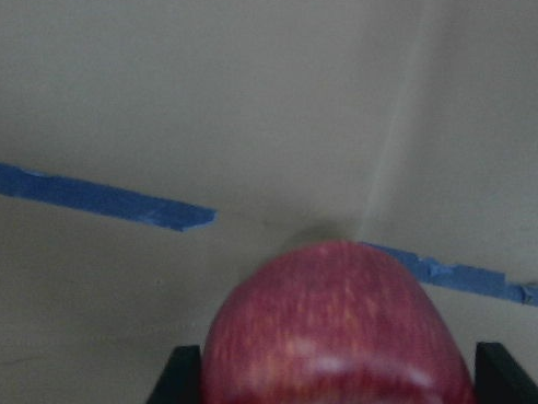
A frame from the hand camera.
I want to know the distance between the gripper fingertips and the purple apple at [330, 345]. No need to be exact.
3 cm
